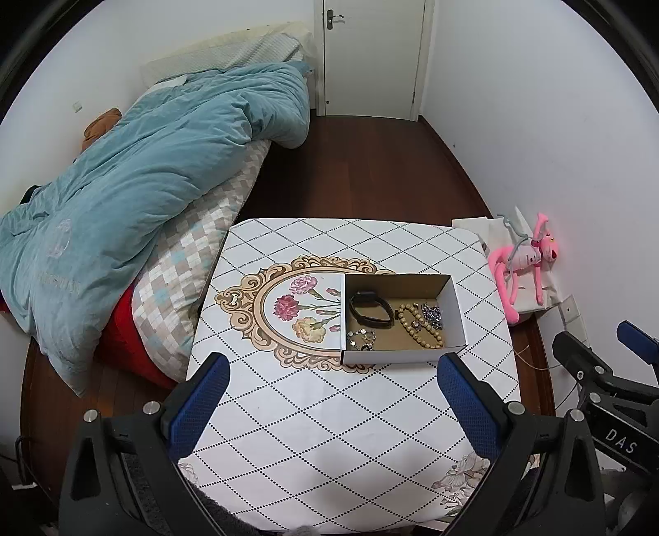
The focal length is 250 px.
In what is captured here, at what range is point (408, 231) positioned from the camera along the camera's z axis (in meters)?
0.52

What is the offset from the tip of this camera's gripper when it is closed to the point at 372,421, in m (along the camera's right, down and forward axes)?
(0.058, 0.166, 0.186)

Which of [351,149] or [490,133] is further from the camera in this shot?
[351,149]

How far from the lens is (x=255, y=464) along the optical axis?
0.28m

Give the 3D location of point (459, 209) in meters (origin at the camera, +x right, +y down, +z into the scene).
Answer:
(0.705, -0.391, 1.235)

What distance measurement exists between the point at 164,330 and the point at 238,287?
0.530 feet

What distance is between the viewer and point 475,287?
0.44 metres

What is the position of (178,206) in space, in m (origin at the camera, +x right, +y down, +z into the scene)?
(-0.316, -0.151, 0.435)

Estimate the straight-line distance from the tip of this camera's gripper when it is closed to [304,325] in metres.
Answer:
0.28

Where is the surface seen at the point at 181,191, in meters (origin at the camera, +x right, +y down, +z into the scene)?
(-0.308, -0.182, 0.429)

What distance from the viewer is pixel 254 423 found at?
0.31 m

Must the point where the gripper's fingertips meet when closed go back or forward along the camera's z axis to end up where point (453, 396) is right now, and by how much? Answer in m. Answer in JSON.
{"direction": "back", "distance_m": 0.041}

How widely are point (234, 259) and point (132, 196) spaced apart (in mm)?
251

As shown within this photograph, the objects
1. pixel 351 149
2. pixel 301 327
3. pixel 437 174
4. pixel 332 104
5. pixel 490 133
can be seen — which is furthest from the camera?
pixel 332 104

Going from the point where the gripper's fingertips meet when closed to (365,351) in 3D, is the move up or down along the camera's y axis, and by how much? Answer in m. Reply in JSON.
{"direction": "down", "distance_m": 0.055}

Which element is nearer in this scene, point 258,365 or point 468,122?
point 258,365

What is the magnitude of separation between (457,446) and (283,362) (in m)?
0.30

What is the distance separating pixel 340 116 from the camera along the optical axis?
1912 millimetres

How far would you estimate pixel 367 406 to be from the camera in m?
0.33

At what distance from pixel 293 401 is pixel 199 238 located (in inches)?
14.91

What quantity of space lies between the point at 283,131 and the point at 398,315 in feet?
2.67

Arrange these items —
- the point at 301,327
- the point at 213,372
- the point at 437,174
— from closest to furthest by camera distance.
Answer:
the point at 213,372
the point at 301,327
the point at 437,174

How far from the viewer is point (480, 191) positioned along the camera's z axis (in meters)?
1.17

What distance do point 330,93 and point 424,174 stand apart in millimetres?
1165

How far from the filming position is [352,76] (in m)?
1.60

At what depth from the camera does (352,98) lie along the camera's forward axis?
1.78 m
